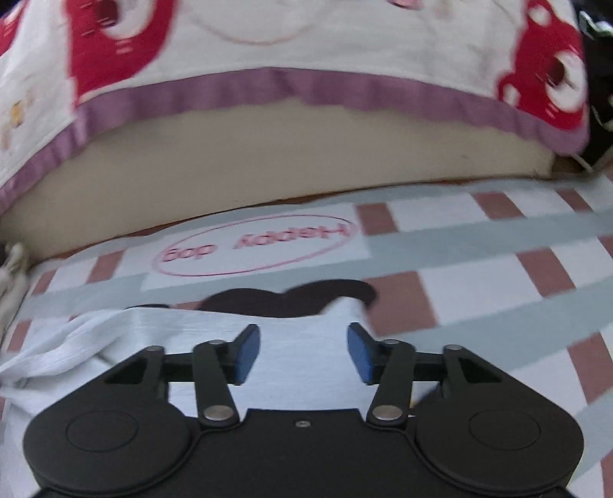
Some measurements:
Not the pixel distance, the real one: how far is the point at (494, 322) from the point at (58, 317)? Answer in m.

The actual distance between the point at (494, 322) and the point at (58, 317) is close to 0.568 metres.

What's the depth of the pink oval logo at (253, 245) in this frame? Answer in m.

Seen from the camera, the pink oval logo at (253, 245) lies at a depth of 0.354 metres.

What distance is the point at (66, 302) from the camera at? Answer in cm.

The distance from the camera to the point at (66, 302) is 33.6 centimetres.

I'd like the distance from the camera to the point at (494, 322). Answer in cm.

The point at (494, 322) appears at a camera distance of 22.8 centimetres.

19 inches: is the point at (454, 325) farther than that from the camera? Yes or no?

no

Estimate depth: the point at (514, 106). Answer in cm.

Looking through the camera, the point at (514, 106) is about 28.8 centimetres away.

